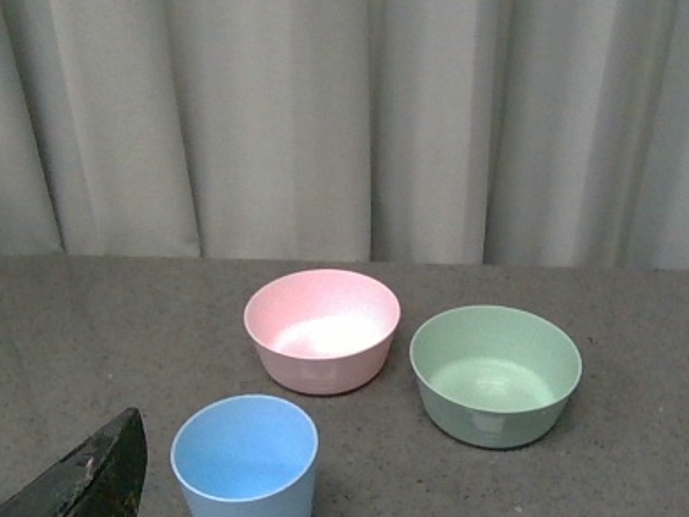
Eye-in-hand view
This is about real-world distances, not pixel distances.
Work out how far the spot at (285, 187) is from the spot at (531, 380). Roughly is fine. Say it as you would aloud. twenty-nine centimetres
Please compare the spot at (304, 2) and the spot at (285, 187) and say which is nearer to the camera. the spot at (304, 2)
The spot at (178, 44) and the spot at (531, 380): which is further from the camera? the spot at (178, 44)
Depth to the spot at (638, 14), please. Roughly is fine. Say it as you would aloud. fifty-nine centimetres
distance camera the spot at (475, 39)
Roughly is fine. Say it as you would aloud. fifty-nine centimetres
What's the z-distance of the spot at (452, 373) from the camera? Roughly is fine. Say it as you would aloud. fifty-four centimetres
